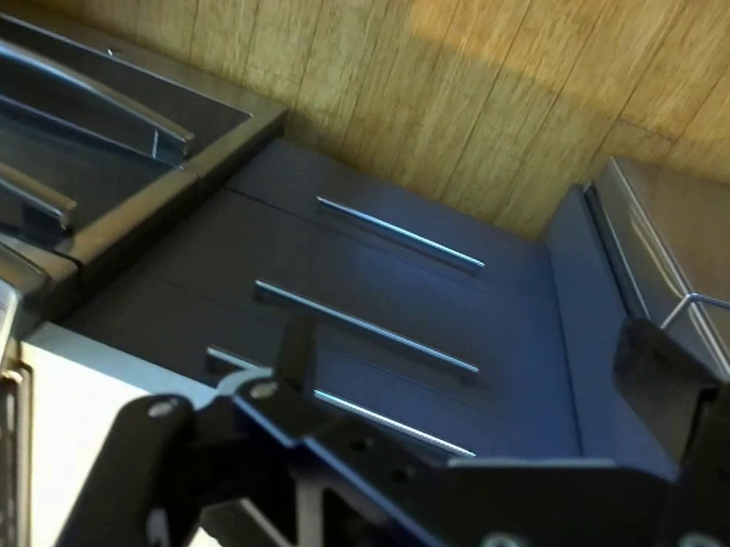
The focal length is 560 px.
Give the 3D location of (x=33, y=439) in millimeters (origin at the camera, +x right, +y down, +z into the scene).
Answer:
(-383, 192, 640)

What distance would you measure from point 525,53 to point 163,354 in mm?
958

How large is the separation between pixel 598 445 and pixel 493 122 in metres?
0.780

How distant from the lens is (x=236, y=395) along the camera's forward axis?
0.374ft

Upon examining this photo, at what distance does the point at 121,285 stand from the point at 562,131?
3.176 feet

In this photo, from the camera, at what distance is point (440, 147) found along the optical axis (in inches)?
51.42

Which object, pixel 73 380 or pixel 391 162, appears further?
pixel 391 162

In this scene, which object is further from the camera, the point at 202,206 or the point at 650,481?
the point at 202,206

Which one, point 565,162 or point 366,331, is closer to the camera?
point 366,331

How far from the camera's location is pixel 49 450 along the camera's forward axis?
645 millimetres

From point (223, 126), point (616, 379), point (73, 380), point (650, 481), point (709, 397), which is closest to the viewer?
point (650, 481)

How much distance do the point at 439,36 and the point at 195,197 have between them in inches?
25.29

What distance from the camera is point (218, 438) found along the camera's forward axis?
111 millimetres

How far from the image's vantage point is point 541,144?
1.256m

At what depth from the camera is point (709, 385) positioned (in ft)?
0.416

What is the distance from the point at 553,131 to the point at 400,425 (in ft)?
2.765

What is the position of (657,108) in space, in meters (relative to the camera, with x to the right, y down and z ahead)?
(0.608, -0.345, 1.171)

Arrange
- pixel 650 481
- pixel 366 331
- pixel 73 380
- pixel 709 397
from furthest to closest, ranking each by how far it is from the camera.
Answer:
1. pixel 366 331
2. pixel 73 380
3. pixel 709 397
4. pixel 650 481

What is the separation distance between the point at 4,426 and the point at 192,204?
424 mm

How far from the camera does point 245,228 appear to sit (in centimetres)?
92.2

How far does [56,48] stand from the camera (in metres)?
1.232

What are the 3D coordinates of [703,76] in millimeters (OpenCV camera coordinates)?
(677, -395, 1126)

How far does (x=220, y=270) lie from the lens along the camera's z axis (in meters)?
0.801
